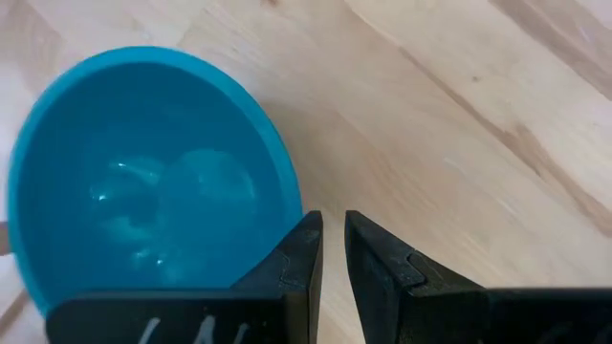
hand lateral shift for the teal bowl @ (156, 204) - left by 4 in
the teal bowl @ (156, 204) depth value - 7 in
